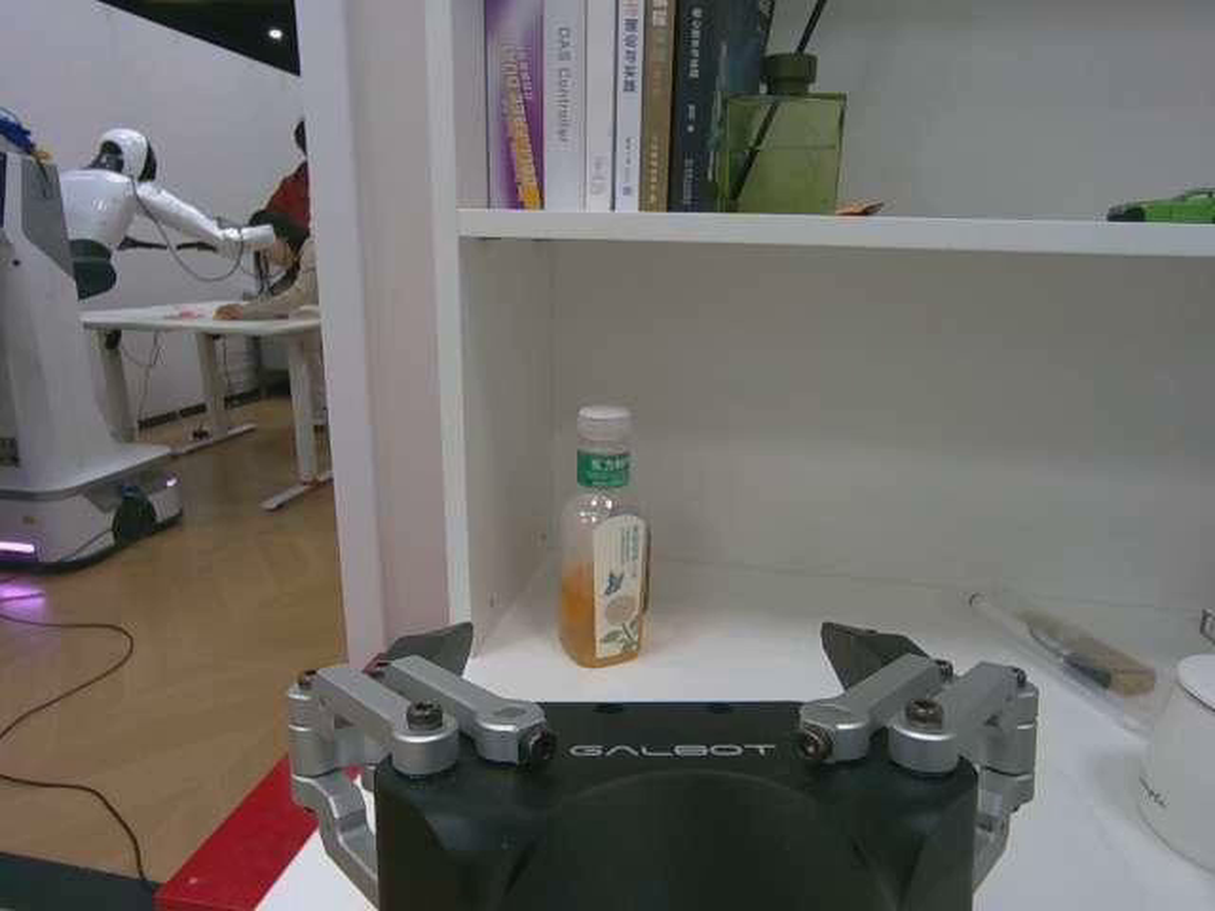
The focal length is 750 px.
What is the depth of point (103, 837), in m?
1.38
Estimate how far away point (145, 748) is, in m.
1.63
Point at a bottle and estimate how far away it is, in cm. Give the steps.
Pixel: (604, 532)
Opposite edges: (602, 665), (607, 407)
Apparent size = sqrt((607 - 602)^2 + (665 - 407)^2) = 258 px
Actual size ≈ 20.5 cm
Depth = focal length * actual size / apparent size = 750 * 20.5 / 258 = 59.6 cm
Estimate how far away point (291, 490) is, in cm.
313.8
